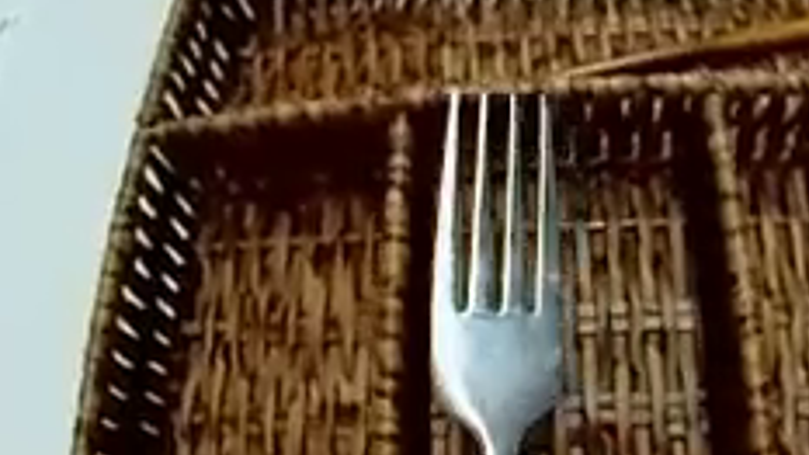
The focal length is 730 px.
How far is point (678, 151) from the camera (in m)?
0.209
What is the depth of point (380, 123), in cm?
19.9
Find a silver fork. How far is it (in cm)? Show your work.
Position in the image: (498, 328)
Edges: (439, 383), (560, 383)
Size in the image = 560 - 439 = 121 px
True size ~ 2.2 cm
Depth = focal length * true size / size in the image = 730 * 2.2 / 121 = 13.3 cm
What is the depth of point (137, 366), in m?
0.197
